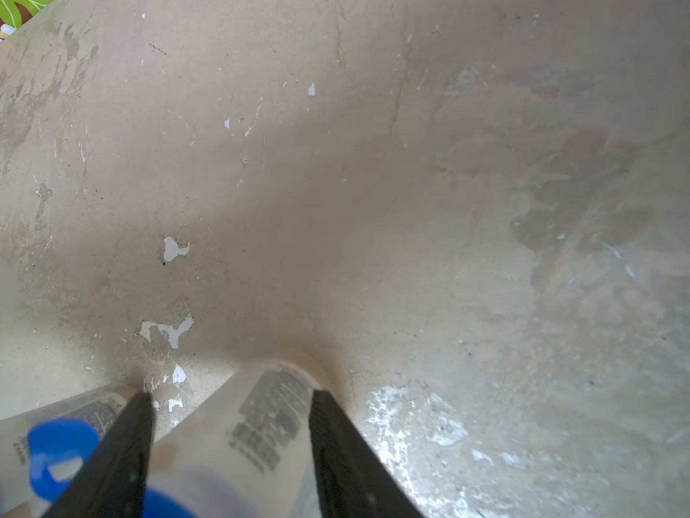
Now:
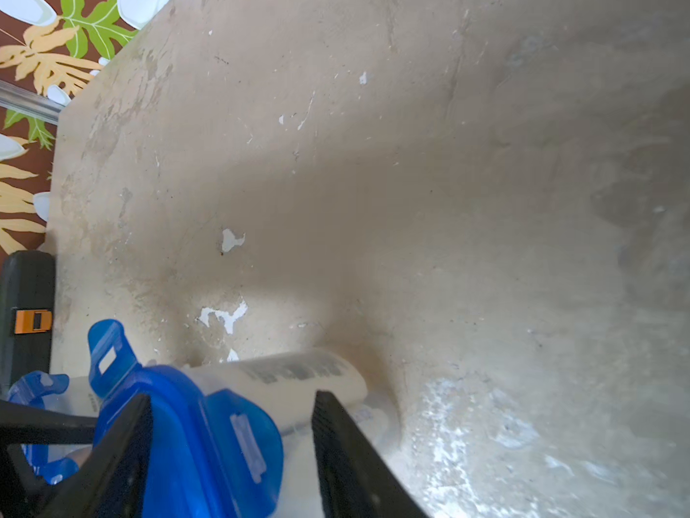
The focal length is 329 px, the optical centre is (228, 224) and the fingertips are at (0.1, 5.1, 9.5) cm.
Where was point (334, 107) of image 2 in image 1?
[283, 116]
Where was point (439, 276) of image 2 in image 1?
[384, 290]
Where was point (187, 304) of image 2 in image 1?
[124, 318]
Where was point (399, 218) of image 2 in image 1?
[348, 234]
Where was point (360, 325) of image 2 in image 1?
[311, 338]
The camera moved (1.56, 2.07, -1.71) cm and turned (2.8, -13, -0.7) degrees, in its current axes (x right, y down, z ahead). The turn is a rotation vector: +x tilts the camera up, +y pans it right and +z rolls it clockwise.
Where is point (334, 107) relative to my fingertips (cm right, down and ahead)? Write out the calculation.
Same point in image 1: (283, 116)
Lens distortion: small
Corrected for the turn = (283, 116) rotated by (-2.8, 13, 0.7) degrees = (364, 128)
Parallax in x = 364 - 334 = 30 px
Pixels from centre = 364 - 228 = 136 px
Depth = (focal length * move right - pixels from centre * move ahead) / parallax = (329 * 1.56 - 136 * (-1.71)) / 30 = (513.24 - (-232.56)) / 30 = 745.8 / 30 = 24.9 cm
Right of the camera ≈ 8.0 cm
Down from the camera ≈ -8.2 cm
From the fingertips = (right, down, depth) - fingertips = (8.0, -8.2, 24.9) - (0.1, 5.1, 9.5) = (7.9, -13.3, 15.4) cm
If I closed now, would that point be between the fingertips? no
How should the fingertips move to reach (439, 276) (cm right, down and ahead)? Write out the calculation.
Same point in image 1: (384, 290)
Lens distortion: small
Corrected for the turn = (384, 290) rotated by (-2.8, 13, 0.7) degrees = (490, 321)
Parallax in x = 490 - 439 = 51 px
Pixels from centre = 490 - 228 = 262 px
Depth = (focal length * move right - pixels from centre * move ahead) / parallax = (329 * 1.56 - 262 * (-1.71)) / 51 = (513.24 - (-448.02)) / 51 = 961.26 / 51 = 18.8 cm
Right of the camera ≈ 12.0 cm
Down from the camera ≈ 2.8 cm
From the fingertips = (right, down, depth) - fingertips = (12.0, 2.8, 18.8) - (0.1, 5.1, 9.5) = (11.9, -2.3, 9.3) cm
If I closed now, would that point be between the fingertips? no
